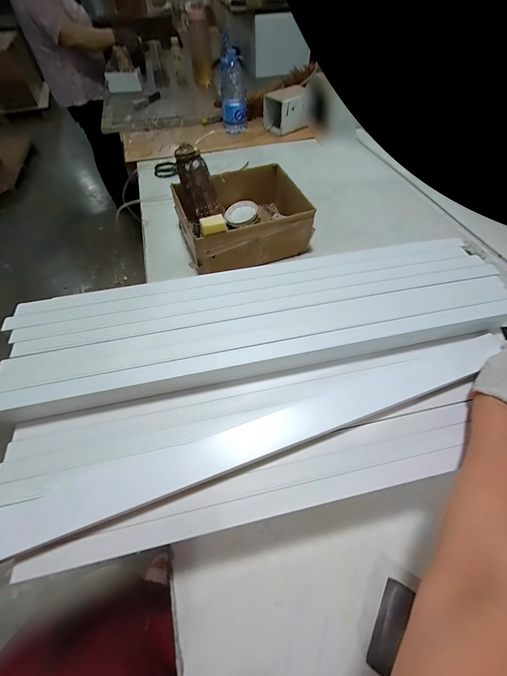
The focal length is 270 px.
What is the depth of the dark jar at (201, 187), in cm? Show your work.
Endpoints: (183, 143), (208, 216)
Actual size ≈ 17.9 cm
Size in the image = sqrt((208 - 183)^2 + (216 - 143)^2) = 77 px
Distance = focal length * actual size / size in the image = 270 * 17.9 / 77 = 62.8 cm
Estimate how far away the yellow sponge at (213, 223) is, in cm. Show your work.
Endpoints: (200, 227), (225, 221)
Actual size ≈ 6.0 cm
Size in the image = sqrt((225 - 200)^2 + (227 - 221)^2) = 26 px
Distance = focal length * actual size / size in the image = 270 * 6.0 / 26 = 62.3 cm
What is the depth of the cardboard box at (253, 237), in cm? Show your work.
Endpoints: (183, 236), (315, 207)
Actual size ≈ 36.7 cm
Size in the image = sqrt((315 - 183)^2 + (236 - 207)^2) = 135 px
Distance = focal length * actual size / size in the image = 270 * 36.7 / 135 = 73.4 cm
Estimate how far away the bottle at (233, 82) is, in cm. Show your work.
Endpoints: (226, 31), (234, 133)
Actual size ≈ 40.3 cm
Size in the image = sqrt((234 - 226)^2 + (133 - 31)^2) = 102 px
Distance = focal length * actual size / size in the image = 270 * 40.3 / 102 = 106.7 cm
